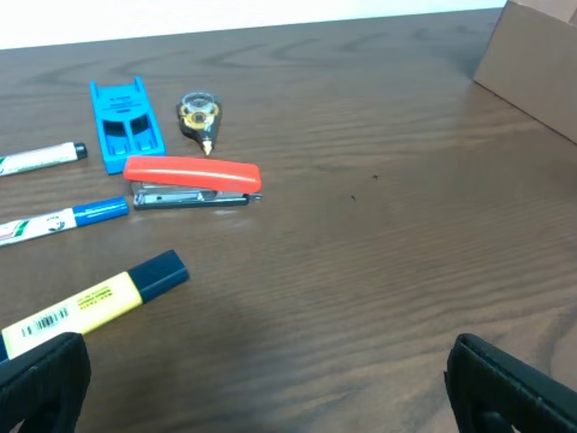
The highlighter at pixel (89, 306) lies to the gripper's left.
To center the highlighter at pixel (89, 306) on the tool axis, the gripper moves 105 mm to the left and 79 mm down.
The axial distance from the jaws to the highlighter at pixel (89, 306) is 115 mm.
